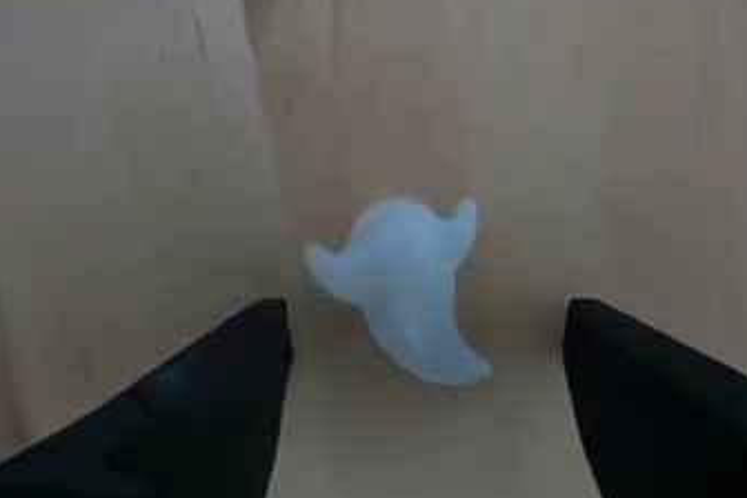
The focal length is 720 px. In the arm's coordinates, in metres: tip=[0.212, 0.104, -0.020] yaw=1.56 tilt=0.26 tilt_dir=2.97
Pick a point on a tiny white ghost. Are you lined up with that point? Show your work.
Tiny white ghost: at (403, 285)
Spot straight below the gripper: (429, 318)
Error right in the image ≈ -0.004 m
Error up in the image ≈ 0.007 m
Image right, in the arm's axes = (cos(yaw), sin(yaw)) = (cos(1.56), sin(1.56)) = (0.011, 1.000)
Image up, in the arm's axes = (-sin(yaw), cos(yaw)) = (-1.000, 0.011)
Move = error right × image right + error up × image up = -0.004 × (0.011, 1.000) + 0.007 × (-1.000, 0.011) = (-0.007, -0.004) m
Target = tip + move = (0.212, 0.104) + (-0.007, -0.004) = (0.205, 0.100) m
Length of the move = √((-0.007)² + (-0.004)²) = 0.008 m
Lined up (within 0.02 m)? 0.008 < 0.02, so yes
